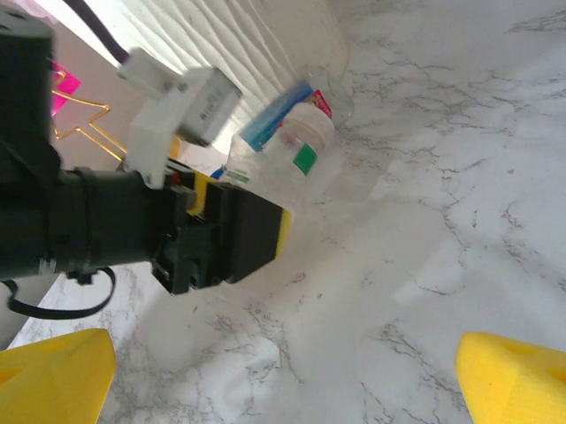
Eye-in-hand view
Operator: depth of pixel (415,348)
a. 0.94 m
b. 0.43 m
c. 0.20 m
Robot: c
Operator: Quick check: how far is pixel (413,361) from pixel (430,277)?
a. 0.05 m
b. 0.03 m
Robot: a
Operator: What distance separates pixel (430,277) from the camera?
a. 0.11 m
b. 0.22 m
Robot: b
Operator: Say how far pixel (159,128) is from pixel (176,313).
a. 0.22 m
b. 0.42 m
c. 0.11 m
Robot: a
Operator: camera to pixel (159,128) distance pls
a. 0.88 m
b. 0.52 m
c. 0.31 m
d. 0.19 m
Robot: d
Operator: What is the true 3D distance from pixel (346,183) to pixel (24,214)?
a. 0.23 m
b. 0.37 m
c. 0.97 m
d. 0.60 m
Robot: a
